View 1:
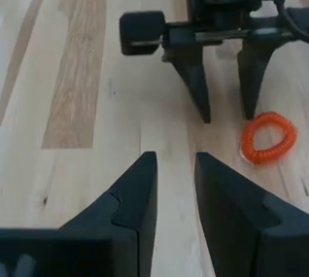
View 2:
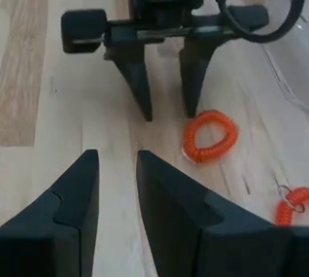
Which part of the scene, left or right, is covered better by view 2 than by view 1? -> Right.
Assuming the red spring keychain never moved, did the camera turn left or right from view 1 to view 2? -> Right.
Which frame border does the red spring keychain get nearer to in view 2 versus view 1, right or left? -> Left.
